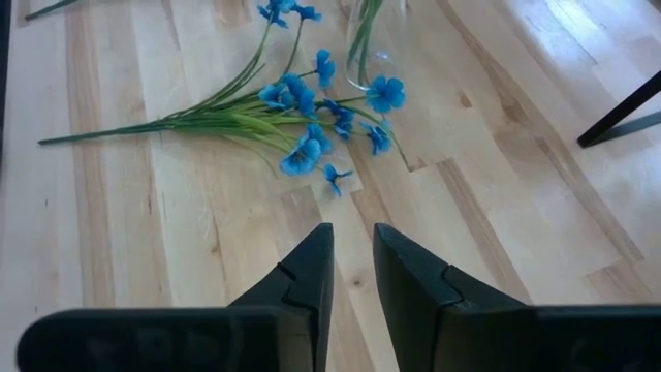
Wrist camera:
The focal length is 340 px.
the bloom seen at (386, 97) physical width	4 cm
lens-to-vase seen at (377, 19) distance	29 cm
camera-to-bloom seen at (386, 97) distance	32 cm
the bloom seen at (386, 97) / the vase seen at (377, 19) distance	7 cm
